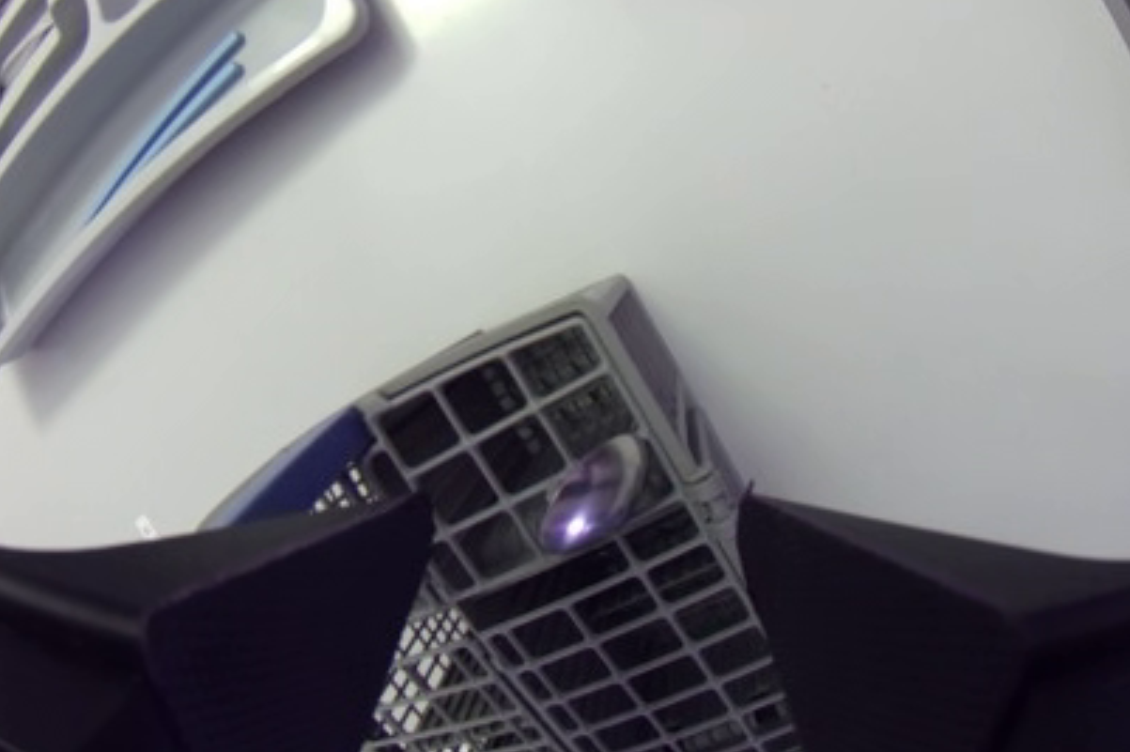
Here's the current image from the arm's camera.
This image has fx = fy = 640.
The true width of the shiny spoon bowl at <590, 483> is 1.7 cm.
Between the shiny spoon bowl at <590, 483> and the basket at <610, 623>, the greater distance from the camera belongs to the basket.
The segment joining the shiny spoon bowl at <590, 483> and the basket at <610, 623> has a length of 5.2 cm.
